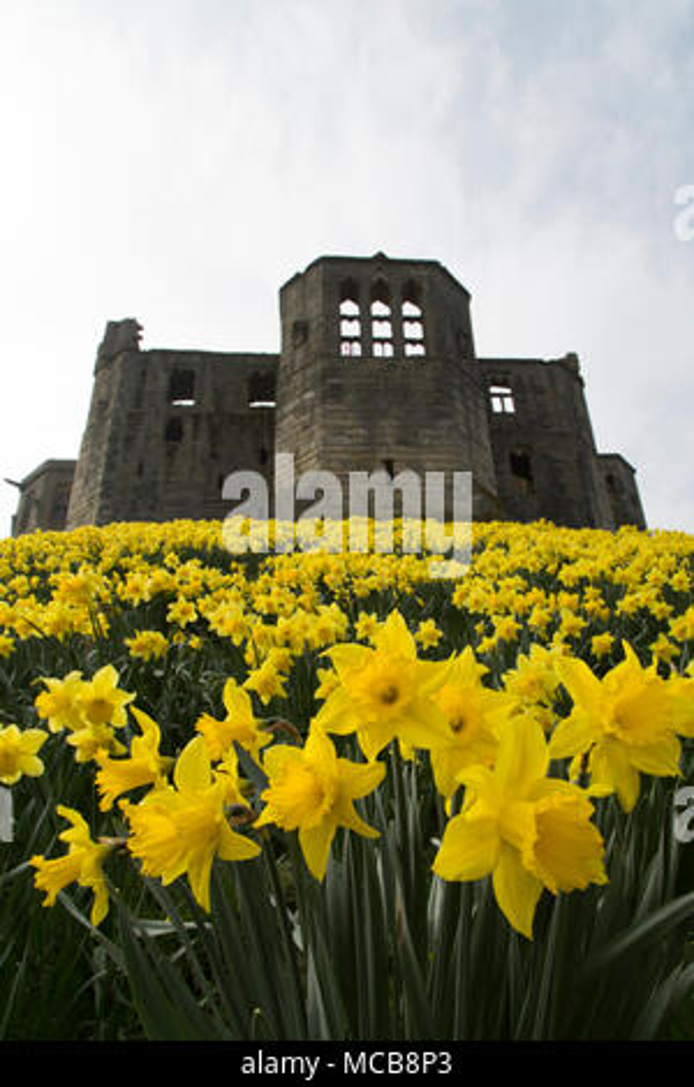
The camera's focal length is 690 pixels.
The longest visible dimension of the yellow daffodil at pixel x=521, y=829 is 9.0 centimeters.
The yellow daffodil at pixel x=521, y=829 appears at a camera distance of 28.6 centimeters.
